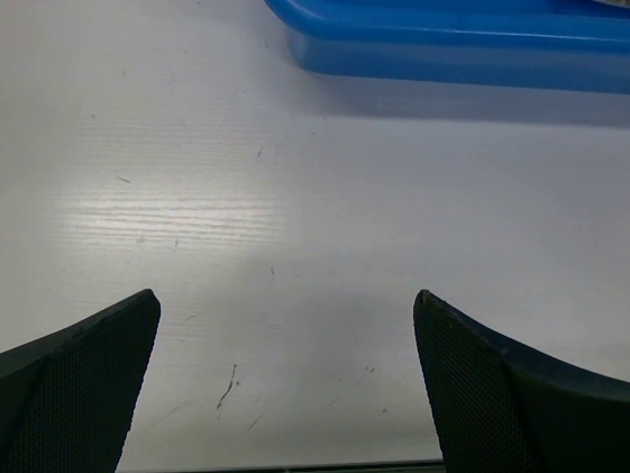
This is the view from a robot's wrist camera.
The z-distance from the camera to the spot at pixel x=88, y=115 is 0.350 metres.
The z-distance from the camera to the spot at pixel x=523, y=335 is 0.403 metres.
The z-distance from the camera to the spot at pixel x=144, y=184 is 0.355 metres.
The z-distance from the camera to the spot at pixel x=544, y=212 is 0.409 metres.
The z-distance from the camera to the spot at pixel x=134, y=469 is 0.348 metres.
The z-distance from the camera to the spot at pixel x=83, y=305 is 0.345 metres.
